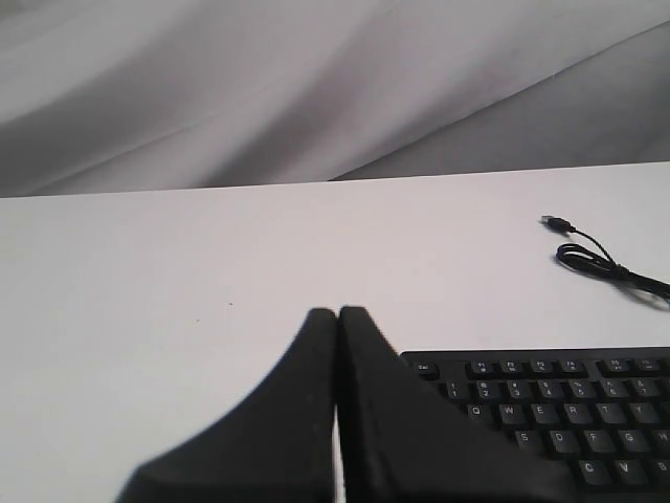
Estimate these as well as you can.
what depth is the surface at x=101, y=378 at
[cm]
38.8 centimeters, roughly.
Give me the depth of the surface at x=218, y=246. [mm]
524 millimeters, roughly.
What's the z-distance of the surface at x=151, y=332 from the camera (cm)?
I'd say 42.6 centimeters.
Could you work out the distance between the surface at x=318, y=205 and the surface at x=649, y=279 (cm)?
About 32.3 centimeters, straight-line.
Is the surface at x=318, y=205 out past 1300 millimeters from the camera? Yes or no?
No
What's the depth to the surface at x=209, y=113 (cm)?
74.9 centimeters from the camera.
